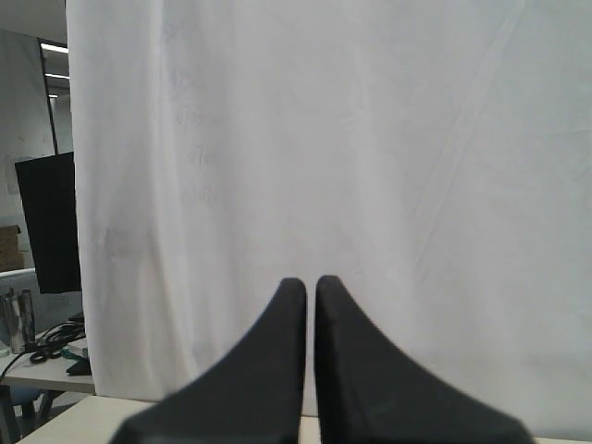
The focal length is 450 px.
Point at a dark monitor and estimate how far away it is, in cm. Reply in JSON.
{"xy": [46, 223], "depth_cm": 129.8}
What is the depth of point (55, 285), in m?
1.312
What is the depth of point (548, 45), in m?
0.607
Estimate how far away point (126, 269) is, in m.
0.886
